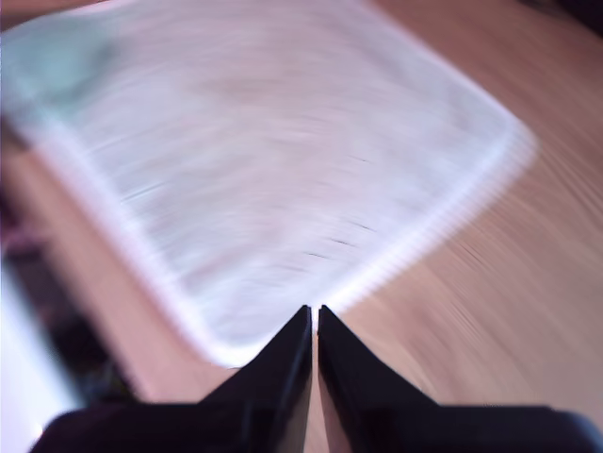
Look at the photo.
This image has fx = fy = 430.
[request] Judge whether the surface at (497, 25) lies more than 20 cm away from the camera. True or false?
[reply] True
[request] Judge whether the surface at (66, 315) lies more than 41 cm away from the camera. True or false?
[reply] False
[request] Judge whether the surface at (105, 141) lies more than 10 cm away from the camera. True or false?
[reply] True
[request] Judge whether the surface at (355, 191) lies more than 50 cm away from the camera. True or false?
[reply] False
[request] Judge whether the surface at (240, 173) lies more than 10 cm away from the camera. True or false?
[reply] True
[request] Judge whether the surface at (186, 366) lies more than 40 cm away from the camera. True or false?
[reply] False
